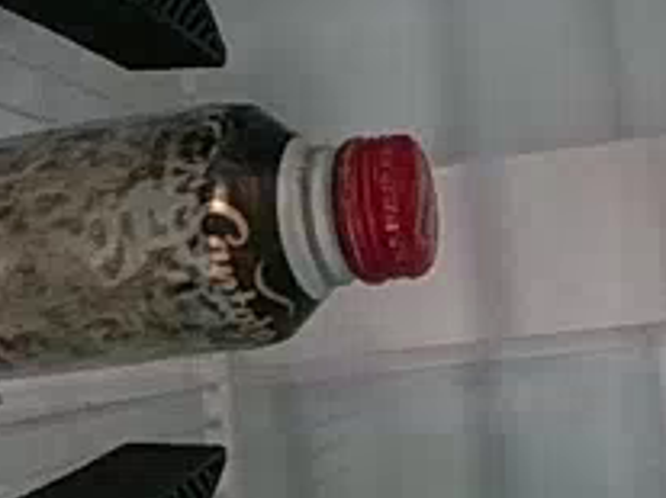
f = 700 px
the surface at (358, 69) depth (from camera) - 35.0cm
the red-capped bottle near (107, 239) depth value - 17.3cm
nearer the camera, the surface at (574, 252) or the surface at (1, 210) - the surface at (1, 210)
depth reading for the surface at (400, 123) - 34.0cm
the red-capped bottle near (107, 239) / the surface at (1, 210) distance - 2.9cm
the surface at (213, 126) depth from viewpoint - 17.5cm
3D dist the surface at (213, 126) to the surface at (358, 69) - 18.9cm
3D dist the surface at (307, 297) to the surface at (574, 252) - 16.1cm
